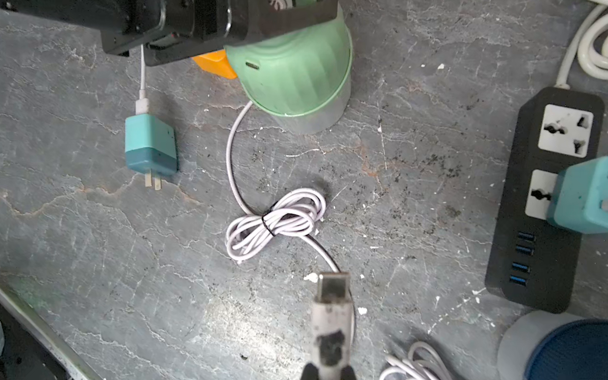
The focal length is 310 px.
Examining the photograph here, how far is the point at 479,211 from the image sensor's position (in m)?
0.250

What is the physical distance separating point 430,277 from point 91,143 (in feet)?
1.173

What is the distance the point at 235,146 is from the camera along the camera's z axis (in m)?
0.310

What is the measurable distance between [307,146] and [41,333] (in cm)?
31.2

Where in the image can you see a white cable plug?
(330,303)

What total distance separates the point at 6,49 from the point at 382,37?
419mm

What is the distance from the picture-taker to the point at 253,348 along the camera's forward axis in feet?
0.914

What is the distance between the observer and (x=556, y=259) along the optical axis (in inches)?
8.11

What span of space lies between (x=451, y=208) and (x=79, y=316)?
0.365 meters

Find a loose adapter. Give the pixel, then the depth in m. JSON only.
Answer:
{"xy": [149, 147], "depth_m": 0.292}

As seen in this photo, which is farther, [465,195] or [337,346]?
[465,195]

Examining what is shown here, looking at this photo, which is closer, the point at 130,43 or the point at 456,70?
the point at 130,43

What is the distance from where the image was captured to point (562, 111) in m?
0.219

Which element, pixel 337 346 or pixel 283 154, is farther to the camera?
pixel 283 154

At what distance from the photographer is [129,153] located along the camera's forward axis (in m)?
0.287

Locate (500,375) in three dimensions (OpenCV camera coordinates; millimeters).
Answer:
(157, 138, 228)

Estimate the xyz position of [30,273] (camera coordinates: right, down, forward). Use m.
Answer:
(-0.274, 0.080, 0.342)

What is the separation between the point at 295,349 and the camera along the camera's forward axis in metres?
0.270

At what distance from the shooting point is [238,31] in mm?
129
